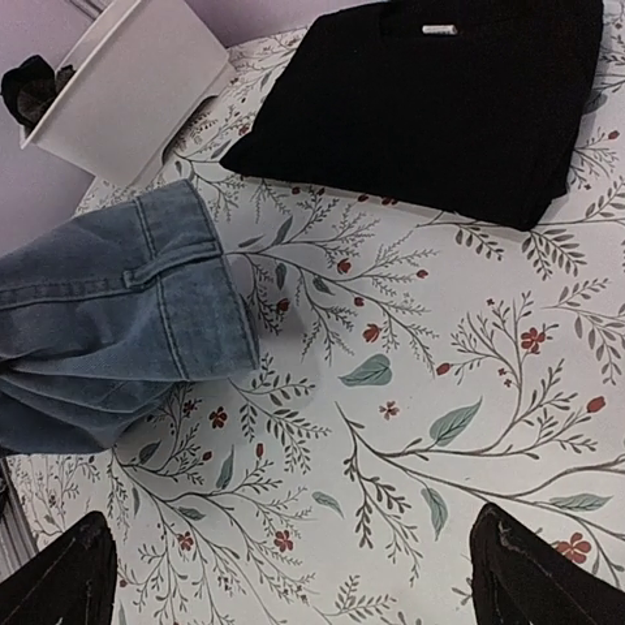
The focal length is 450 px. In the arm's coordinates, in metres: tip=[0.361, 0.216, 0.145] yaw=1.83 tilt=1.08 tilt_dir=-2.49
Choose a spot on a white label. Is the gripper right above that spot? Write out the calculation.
White label: pixel (432, 29)
Where the gripper would land: (454, 525)
Offset right in the image ≈ 0.076 m (as if seen from straight overhead; perspective puts the point's pixel left of the landing spot)
Offset up in the image ≈ 0.358 m
Image right, in the arm's axes = (cos(yaw), sin(yaw)) = (cos(1.83), sin(1.83)) = (-0.256, 0.967)
Image up, in the arm's axes = (-sin(yaw), cos(yaw)) = (-0.967, -0.256)
Move = offset right × image right + offset up × image up = 0.076 × (-0.256, 0.967) + 0.358 × (-0.967, -0.256) = (-0.366, -0.018) m
Target = tip + move = (0.361, 0.216) + (-0.366, -0.018) = (-0.005, 0.198) m
Distance to move = √((-0.366)² + (-0.018)²) = 0.366 m
Lined up (within 0.02 m)? 0.366 ≥ 0.02, so no
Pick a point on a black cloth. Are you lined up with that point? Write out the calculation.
Black cloth: pixel (458, 123)
Where the gripper would land: (454, 525)
Offset right in the image ≈ 0.059 m
Offset up in the image ≈ 0.235 m
Image right, in the arm's axes = (cos(yaw), sin(yaw)) = (cos(1.83), sin(1.83)) = (-0.256, 0.967)
Image up, in the arm's axes = (-sin(yaw), cos(yaw)) = (-0.967, -0.256)
Move = offset right × image right + offset up × image up = 0.059 × (-0.256, 0.967) + 0.235 × (-0.967, -0.256) = (-0.242, -0.003) m
Target = tip + move = (0.361, 0.216) + (-0.242, -0.003) = (0.119, 0.213) m
Distance to move = √((-0.242)² + (-0.003)²) = 0.242 m
Lined up (within 0.02 m)? 0.242 ≥ 0.02, so no
